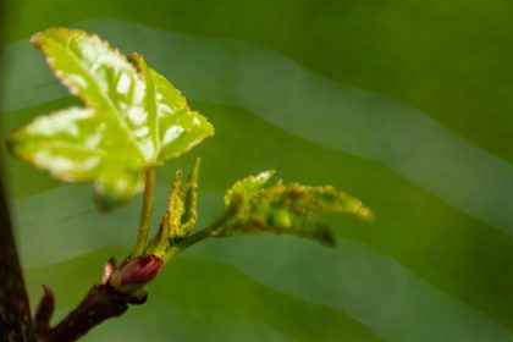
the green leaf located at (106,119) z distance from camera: 17 cm
